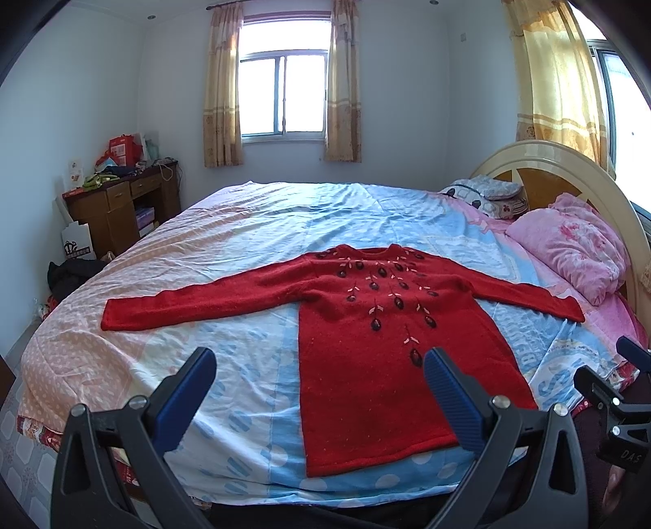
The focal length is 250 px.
Estimate how far from the lens point column 114, row 267 is. In mm, please. Just the number.
Answer: 516
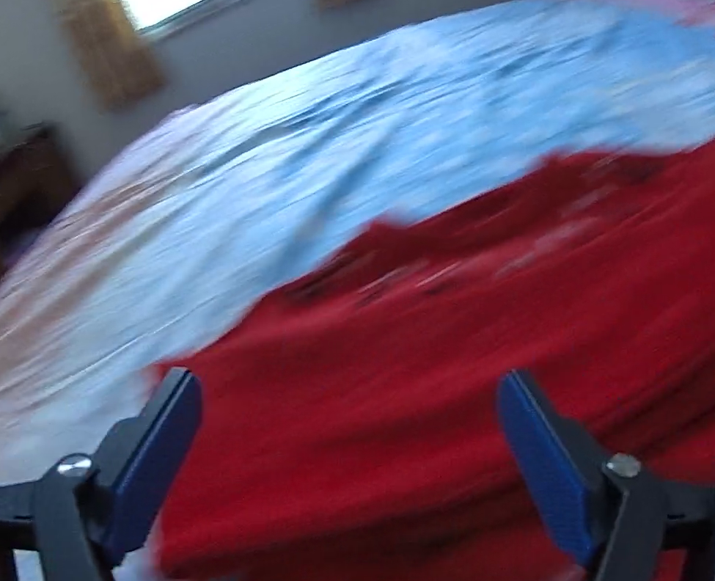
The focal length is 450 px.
Estimate how far from the lens point column 566, row 20 is. In mm, please. Just the number.
Answer: 729
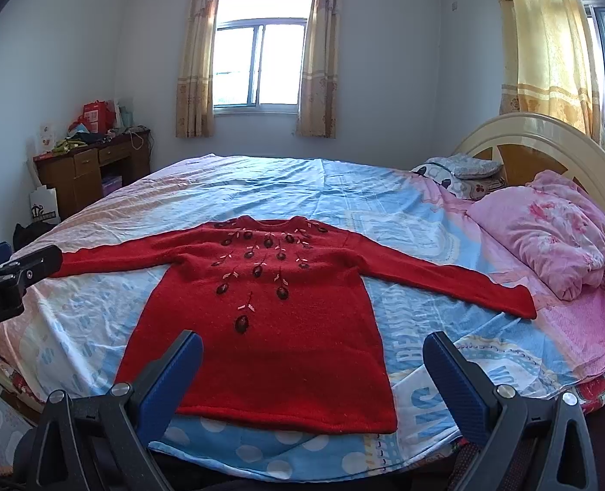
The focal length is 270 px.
Estimate how far from the lens point column 415, row 439 is. In mm, please. Just the number.
Answer: 231
